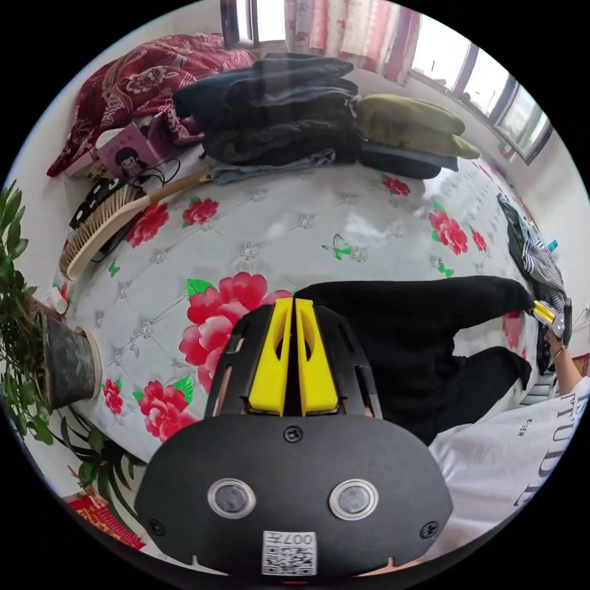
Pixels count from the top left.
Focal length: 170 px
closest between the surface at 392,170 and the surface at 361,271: the surface at 361,271
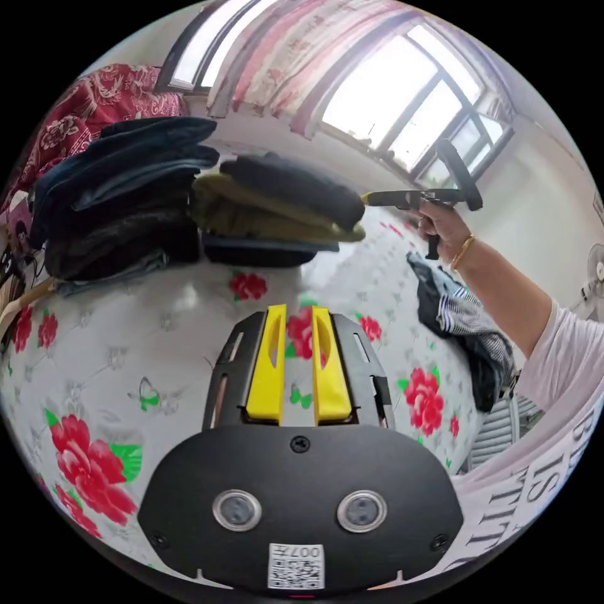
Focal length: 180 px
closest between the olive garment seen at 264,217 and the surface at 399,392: the olive garment seen at 264,217
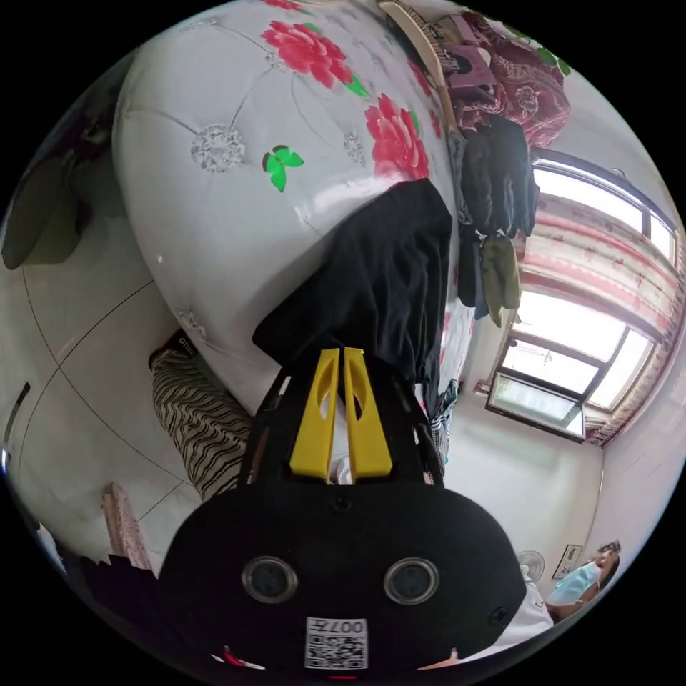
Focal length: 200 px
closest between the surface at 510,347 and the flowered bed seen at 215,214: the flowered bed seen at 215,214
